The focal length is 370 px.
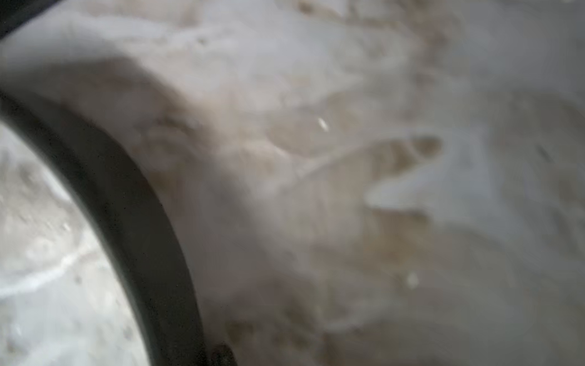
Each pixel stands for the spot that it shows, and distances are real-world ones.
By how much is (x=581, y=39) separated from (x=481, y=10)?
2.1 centimetres

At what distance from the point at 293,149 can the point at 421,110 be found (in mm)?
31

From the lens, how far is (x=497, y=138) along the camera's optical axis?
0.101m

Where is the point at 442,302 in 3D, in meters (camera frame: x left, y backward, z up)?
(-0.033, -0.102, -0.026)

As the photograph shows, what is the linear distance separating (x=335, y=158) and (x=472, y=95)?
0.110 feet

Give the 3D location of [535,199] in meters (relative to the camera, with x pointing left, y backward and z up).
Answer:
(-0.052, -0.102, -0.003)

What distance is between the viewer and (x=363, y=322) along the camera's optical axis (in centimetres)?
10.1

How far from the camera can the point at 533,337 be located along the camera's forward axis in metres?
0.103

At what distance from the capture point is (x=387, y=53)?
0.099 metres

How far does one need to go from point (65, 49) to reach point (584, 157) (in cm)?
13.1

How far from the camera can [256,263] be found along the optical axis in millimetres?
99

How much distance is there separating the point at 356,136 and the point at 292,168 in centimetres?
1.7

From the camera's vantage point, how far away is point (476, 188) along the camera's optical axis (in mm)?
101

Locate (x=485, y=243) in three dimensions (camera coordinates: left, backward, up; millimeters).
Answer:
(-42, -102, -12)

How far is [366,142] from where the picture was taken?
0.327 ft

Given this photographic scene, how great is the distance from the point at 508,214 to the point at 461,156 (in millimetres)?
16

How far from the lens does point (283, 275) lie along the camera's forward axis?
100 mm

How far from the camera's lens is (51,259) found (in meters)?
0.096
